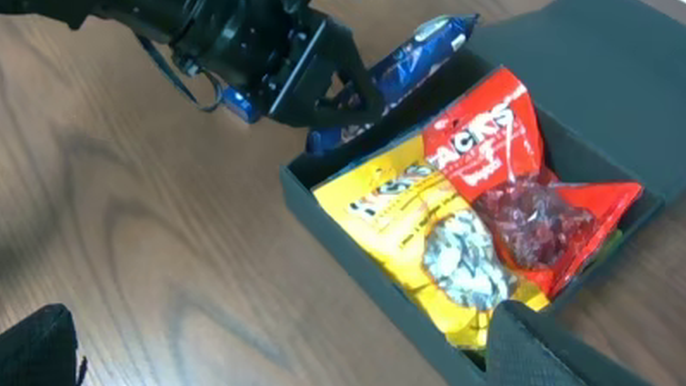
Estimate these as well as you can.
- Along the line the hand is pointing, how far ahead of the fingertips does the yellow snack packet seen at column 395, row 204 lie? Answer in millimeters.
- Around 271 millimeters to go.
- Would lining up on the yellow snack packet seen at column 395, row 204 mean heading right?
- Yes.
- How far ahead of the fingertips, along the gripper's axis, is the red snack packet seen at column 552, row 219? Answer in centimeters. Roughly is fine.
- It's 27 centimeters.
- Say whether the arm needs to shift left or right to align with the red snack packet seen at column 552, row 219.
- I'm going with right.
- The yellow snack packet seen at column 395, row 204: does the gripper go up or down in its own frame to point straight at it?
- The gripper should go down.
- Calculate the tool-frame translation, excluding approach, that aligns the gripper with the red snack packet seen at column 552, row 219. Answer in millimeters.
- Move 197 millimeters to the right and 144 millimeters down.
